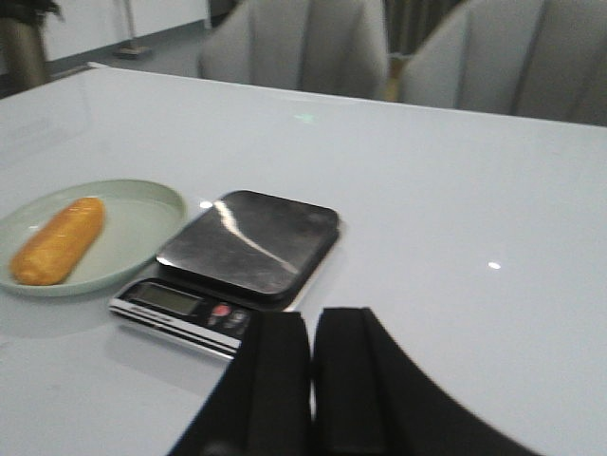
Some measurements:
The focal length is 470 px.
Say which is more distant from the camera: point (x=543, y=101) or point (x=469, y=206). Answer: point (x=543, y=101)
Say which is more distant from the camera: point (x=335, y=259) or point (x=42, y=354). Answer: point (x=335, y=259)
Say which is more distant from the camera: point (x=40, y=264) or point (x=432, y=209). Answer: point (x=432, y=209)
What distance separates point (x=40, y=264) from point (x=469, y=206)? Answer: 455 mm
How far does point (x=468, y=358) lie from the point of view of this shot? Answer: 365 mm
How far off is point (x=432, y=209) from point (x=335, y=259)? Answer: 153 mm
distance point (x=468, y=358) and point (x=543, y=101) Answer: 825 mm
